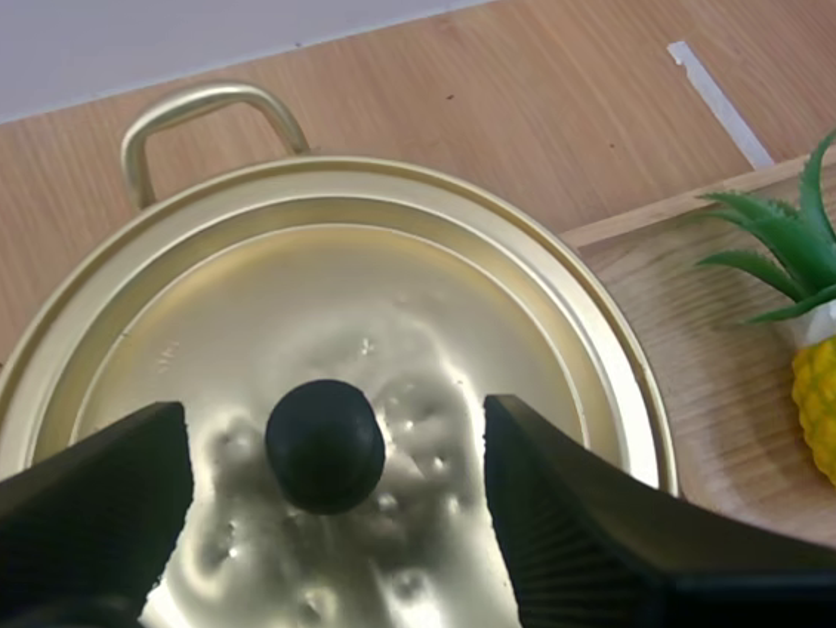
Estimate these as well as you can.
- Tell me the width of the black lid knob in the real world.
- roughly 24 mm
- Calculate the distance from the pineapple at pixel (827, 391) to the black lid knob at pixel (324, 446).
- roughly 169 mm
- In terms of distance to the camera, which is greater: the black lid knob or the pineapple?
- the pineapple
